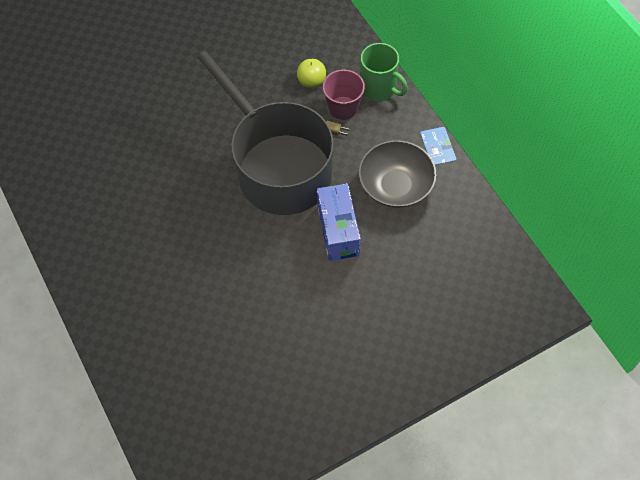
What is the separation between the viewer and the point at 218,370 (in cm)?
173.8

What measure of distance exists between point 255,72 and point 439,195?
500 mm

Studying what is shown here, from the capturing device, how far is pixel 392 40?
9.519ft

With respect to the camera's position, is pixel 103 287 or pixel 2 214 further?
pixel 2 214

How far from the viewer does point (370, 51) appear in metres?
1.982

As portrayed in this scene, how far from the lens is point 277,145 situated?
1963 millimetres

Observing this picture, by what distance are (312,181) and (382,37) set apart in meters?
1.291

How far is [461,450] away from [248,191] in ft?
3.192

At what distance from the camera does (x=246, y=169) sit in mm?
1937

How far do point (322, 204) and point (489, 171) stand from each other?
1009 millimetres

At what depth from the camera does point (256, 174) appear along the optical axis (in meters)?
1.931

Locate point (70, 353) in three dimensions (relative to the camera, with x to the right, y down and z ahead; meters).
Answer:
(-0.678, 0.308, 2.534)

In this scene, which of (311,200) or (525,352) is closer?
(525,352)

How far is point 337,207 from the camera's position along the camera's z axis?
1812 millimetres

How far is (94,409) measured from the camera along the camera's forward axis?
8.071ft

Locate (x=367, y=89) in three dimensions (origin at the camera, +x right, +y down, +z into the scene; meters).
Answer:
(0.102, -0.322, 1.996)
